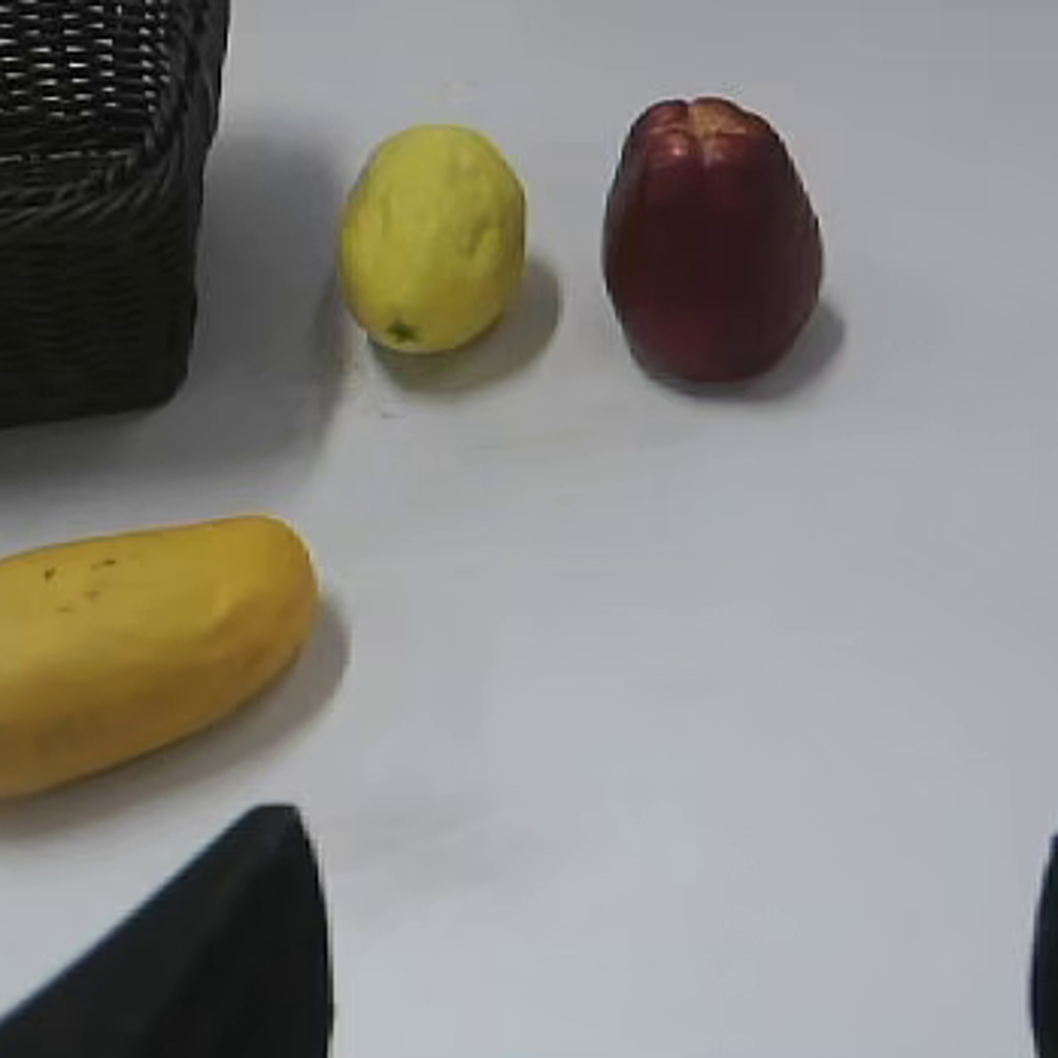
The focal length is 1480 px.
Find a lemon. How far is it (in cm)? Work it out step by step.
Pixel: (438, 210)
Edges: (433, 128), (433, 350)
Span in the image = 350 − 128 = 222 px
Real span ≈ 7.3 cm
Distance from the camera = focal length × real span / span in the image = 1480 × 7.3 / 222 = 48.7 cm
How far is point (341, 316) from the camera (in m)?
0.515
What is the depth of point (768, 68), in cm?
61.0
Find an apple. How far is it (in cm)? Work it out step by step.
Pixel: (713, 256)
Edges: (713, 98), (713, 380)
Span in the image = 380 − 98 = 282 px
Real span ≈ 8.6 cm
Distance from the camera = focal length × real span / span in the image = 1480 × 8.6 / 282 = 45.1 cm
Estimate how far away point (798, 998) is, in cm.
36.6
